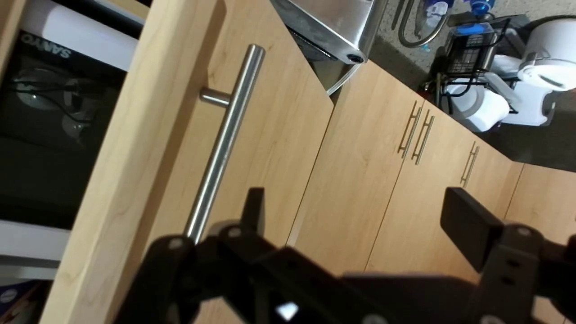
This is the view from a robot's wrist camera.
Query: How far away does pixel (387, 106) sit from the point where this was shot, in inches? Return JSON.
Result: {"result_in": 50.9}
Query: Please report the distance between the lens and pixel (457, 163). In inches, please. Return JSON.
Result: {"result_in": 67.2}
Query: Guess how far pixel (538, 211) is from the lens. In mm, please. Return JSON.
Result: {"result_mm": 1836}
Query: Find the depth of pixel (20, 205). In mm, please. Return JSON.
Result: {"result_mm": 398}
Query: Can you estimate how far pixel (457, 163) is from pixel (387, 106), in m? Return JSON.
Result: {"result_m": 0.678}
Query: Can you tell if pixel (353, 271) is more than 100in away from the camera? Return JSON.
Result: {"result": false}
